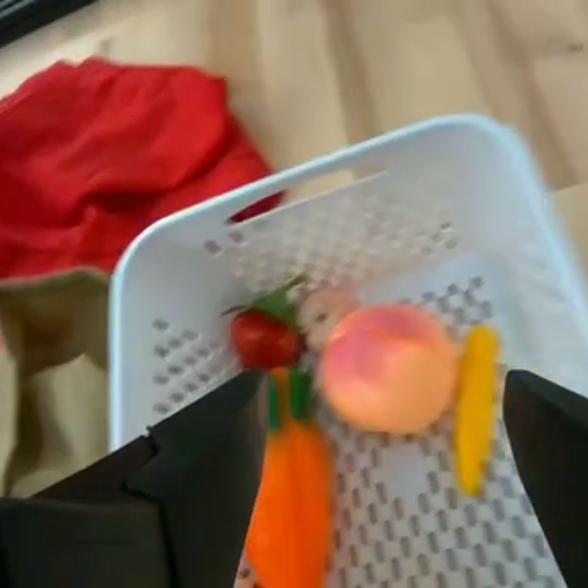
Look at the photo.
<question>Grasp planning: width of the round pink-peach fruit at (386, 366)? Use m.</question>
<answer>0.053 m</answer>
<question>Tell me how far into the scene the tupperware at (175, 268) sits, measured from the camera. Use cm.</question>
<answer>20.6 cm</answer>
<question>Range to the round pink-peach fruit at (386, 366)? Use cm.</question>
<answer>19.4 cm</answer>
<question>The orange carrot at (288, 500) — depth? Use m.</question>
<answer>0.197 m</answer>
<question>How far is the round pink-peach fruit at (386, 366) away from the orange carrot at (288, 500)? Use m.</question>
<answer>0.062 m</answer>
